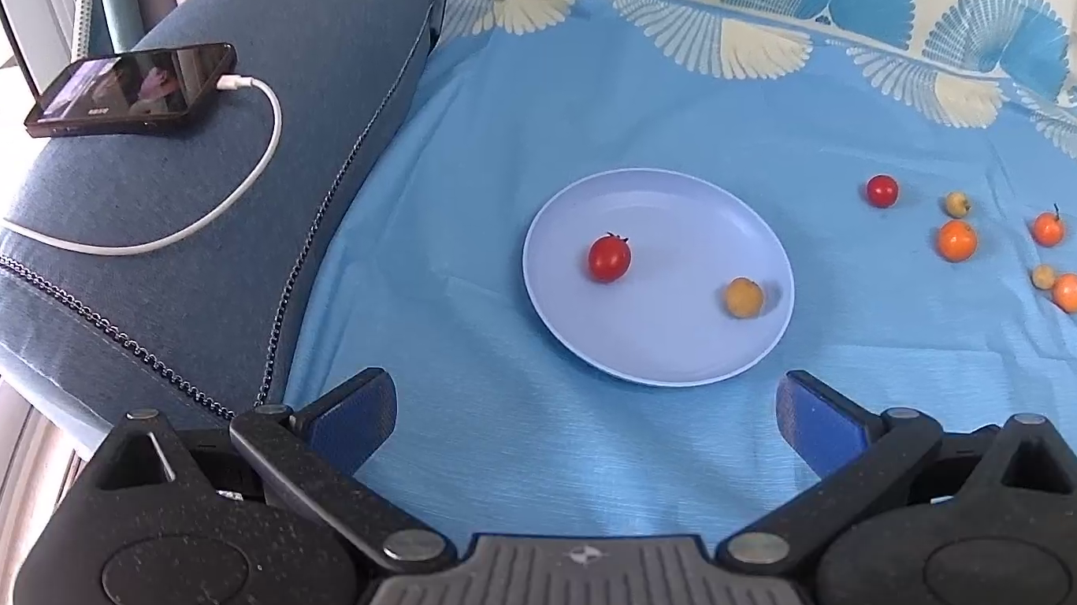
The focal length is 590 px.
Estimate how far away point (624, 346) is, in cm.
38.6
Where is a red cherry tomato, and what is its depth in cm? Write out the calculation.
Pixel: (608, 252)
Edge pixels: (609, 234), (609, 282)
Span in pixels = 282 - 234 = 48 px
Real span ≈ 3.4 cm
Distance = focal length * real span / span in pixels = 590 * 3.4 / 48 = 41.8 cm
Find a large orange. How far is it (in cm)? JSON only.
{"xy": [954, 242], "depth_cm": 45.9}
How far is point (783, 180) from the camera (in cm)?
51.9
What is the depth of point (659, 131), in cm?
54.4
